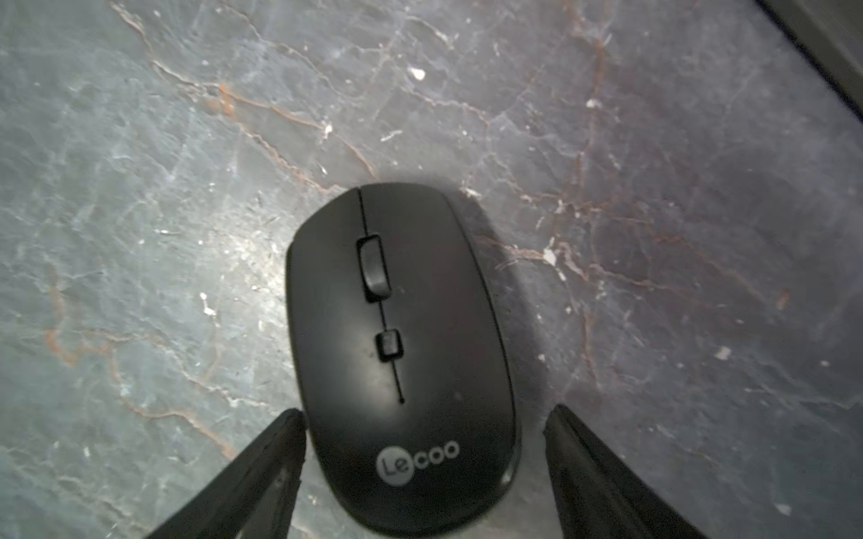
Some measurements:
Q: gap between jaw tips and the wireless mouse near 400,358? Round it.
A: roughly 0.03 m
